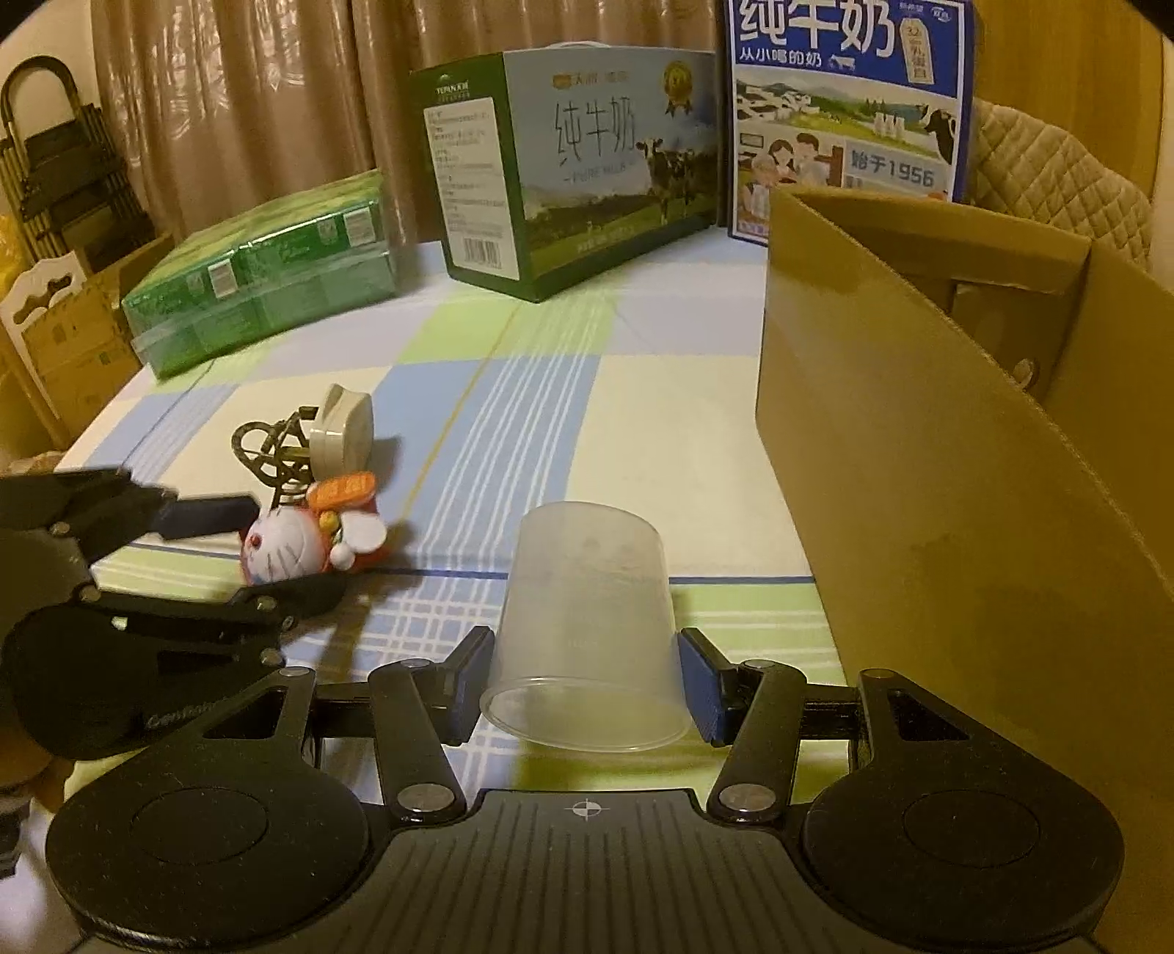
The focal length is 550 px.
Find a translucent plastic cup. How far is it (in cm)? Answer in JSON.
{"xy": [585, 674], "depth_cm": 11.7}
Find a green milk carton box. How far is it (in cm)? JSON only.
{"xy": [572, 160], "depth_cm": 35.8}
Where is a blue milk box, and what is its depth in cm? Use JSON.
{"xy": [853, 94], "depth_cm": 31.4}
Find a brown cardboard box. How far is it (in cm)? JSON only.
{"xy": [988, 538], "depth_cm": 8.7}
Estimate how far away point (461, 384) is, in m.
0.33
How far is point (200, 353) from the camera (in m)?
0.41
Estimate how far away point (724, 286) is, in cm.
41.2
